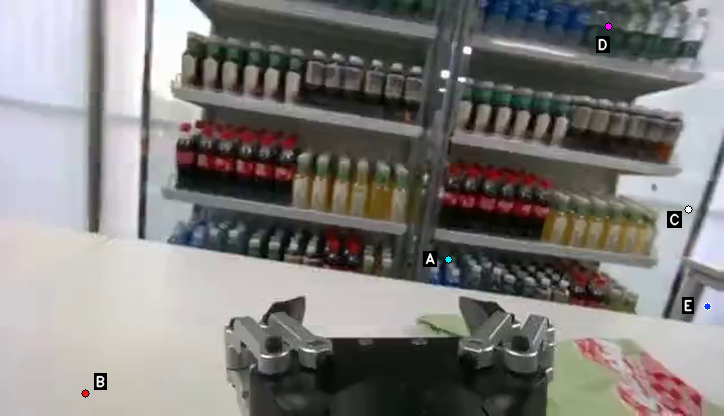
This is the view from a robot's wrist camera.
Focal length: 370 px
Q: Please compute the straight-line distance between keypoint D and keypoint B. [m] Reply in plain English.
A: Keypoint D and keypoint B sit about 1.75 m from each other.
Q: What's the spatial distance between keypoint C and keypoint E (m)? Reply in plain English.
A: The Euclidean distance from keypoint C to keypoint E measures 0.78 m.
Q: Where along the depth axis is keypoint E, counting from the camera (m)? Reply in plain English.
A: The z-distance from the camera to keypoint E is 2.26 m.
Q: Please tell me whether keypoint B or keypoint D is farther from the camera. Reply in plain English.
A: Between keypoint B and keypoint D, the object deeper in the scene is keypoint D.
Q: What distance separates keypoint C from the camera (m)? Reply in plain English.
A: The image puts keypoint C at a depth of 1.94 m.
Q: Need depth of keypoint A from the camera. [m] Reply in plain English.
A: The scene depth at keypoint A is 1.55 m.
